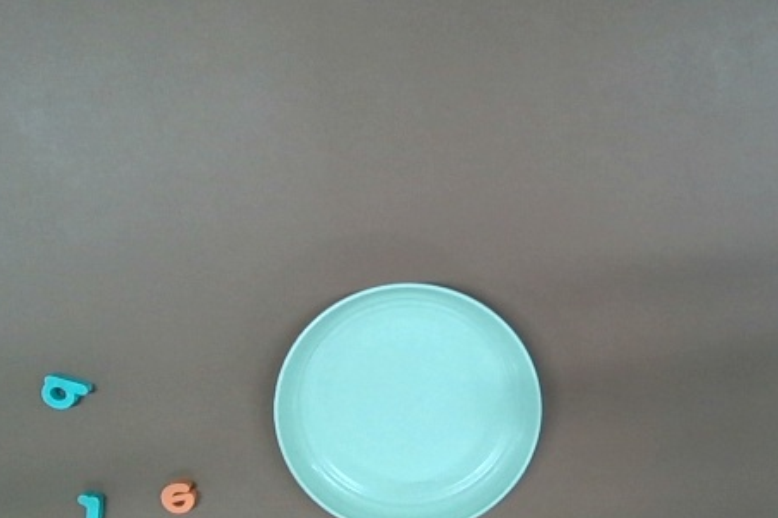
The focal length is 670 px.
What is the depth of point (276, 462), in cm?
52.8
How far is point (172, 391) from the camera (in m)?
0.51
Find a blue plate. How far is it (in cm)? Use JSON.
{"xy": [408, 396], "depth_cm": 51.5}
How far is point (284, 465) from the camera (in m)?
0.53
